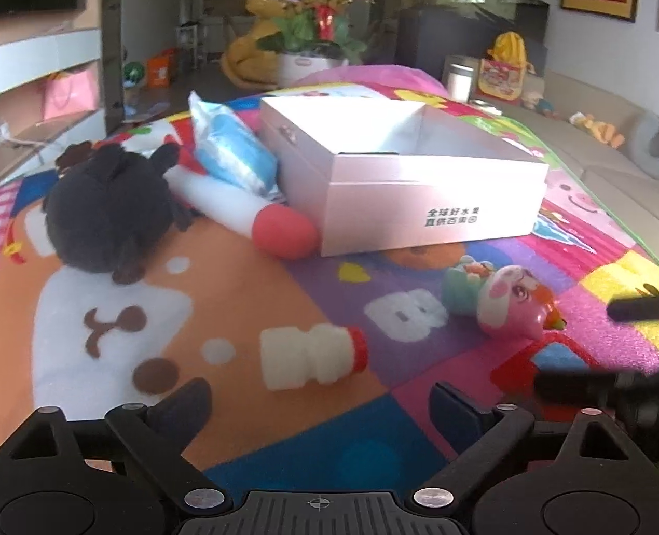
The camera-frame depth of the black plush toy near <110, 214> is 18.2 cm.
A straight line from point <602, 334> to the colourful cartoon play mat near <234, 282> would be 23.8 cm long.
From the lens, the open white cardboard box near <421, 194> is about 24.3 cm away.
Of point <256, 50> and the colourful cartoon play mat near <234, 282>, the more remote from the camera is point <256, 50>.
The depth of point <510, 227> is 29.3 cm.
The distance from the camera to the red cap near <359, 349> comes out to 16.5 cm.
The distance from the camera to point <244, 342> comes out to 18.2 cm.
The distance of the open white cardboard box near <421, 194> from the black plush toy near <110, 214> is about 18.6 cm.
